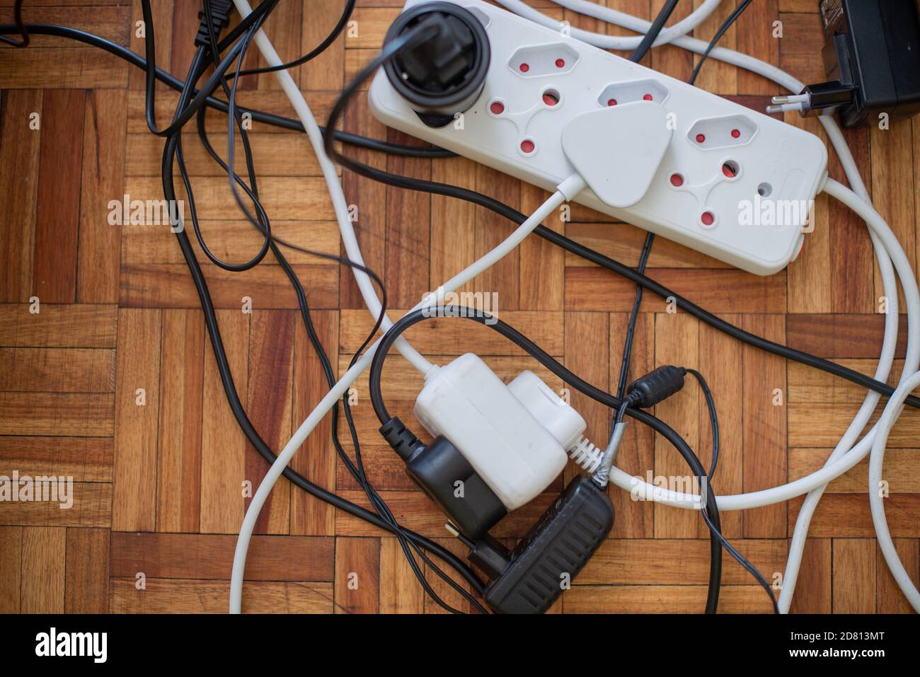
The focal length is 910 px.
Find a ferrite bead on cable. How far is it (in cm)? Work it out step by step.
Pixel: (656, 385)
Endpoints: (630, 399), (686, 370)
Apparent size = sqrt((686 - 630)^2 + (399 - 370)^2) = 63 px
Physical size ≈ 3.3 cm
Depth = focal length * physical size / apparent size = 910 * 3.3 / 63 = 47.7 cm
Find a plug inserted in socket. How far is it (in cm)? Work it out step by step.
Pixel: (618, 149)
Endpoints: (582, 177), (664, 111)
Apparent size = sqrt((664 - 582)^2 + (177 - 111)^2) = 105 px
Physical size ≈ 5.6 cm
Depth = focal length * physical size / apparent size = 910 * 5.6 / 105 = 48.5 cm
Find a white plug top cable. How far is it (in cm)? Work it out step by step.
Pixel: (359, 369)
Endpoints: (230, 612), (576, 174)
Apparent size = sqrt((576 - 230)^2 + (612 - 174)^2) = 558 px
Physical size ≈ 29.7 cm
Depth = focal length * physical size / apparent size = 910 * 29.7 / 558 = 48.4 cm
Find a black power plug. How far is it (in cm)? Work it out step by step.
Pixel: (546, 550)
Endpoints: (490, 605), (606, 495)
Apparent size = sqrt((606 - 490)^2 + (605 - 495)^2) = 160 px
Physical size ≈ 8.2 cm
Depth = focal length * physical size / apparent size = 910 * 8.2 / 160 = 46.6 cm
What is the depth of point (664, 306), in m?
0.52
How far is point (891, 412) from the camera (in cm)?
49.4
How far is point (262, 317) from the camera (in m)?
0.52
